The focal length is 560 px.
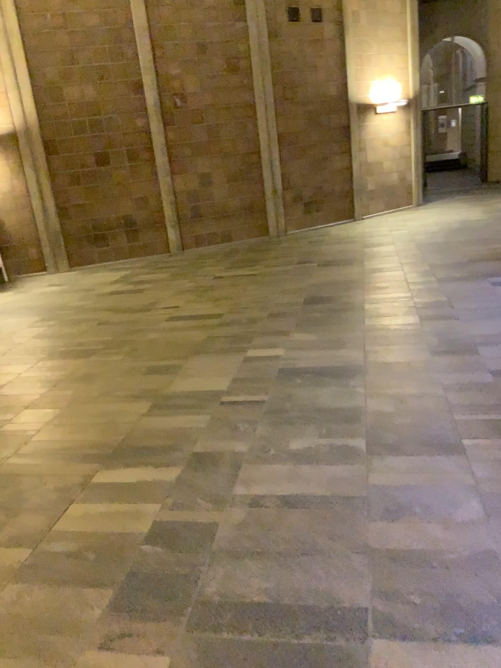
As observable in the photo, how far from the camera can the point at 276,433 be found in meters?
3.03

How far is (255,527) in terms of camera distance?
227 cm

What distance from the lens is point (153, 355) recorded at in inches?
177

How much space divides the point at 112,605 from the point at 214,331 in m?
3.10

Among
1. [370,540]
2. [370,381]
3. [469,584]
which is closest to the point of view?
[469,584]

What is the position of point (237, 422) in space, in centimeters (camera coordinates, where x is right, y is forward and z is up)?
(-7, 319, -55)

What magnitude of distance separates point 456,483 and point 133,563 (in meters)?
1.39

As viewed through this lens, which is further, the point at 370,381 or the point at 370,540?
the point at 370,381

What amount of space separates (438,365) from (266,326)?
1665 mm

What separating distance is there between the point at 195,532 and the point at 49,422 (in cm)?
161

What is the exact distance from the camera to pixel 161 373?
4098 mm

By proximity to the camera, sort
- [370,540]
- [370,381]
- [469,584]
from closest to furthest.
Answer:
1. [469,584]
2. [370,540]
3. [370,381]

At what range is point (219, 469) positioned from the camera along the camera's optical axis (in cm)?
272

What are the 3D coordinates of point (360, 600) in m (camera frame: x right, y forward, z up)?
(0.37, 1.84, -0.91)

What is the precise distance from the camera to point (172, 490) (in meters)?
2.59

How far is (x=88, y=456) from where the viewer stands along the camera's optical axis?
300cm

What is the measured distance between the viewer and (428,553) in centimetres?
202

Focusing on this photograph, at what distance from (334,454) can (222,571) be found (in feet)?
2.99

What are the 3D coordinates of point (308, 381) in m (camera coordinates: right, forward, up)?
(0.39, 3.67, -0.36)

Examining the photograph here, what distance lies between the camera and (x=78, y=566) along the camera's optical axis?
215 centimetres

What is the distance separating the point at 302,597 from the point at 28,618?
948 mm

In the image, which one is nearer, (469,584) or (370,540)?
(469,584)
